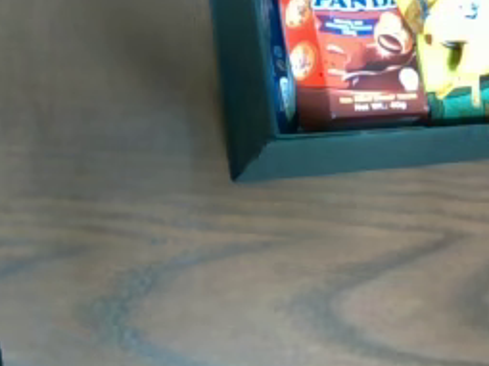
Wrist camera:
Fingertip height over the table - 0.241 metres
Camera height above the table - 0.339 metres
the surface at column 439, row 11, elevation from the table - 0.083 metres
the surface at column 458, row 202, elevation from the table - 0.000 metres
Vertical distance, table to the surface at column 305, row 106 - 0.036 metres
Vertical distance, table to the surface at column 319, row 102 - 0.042 metres
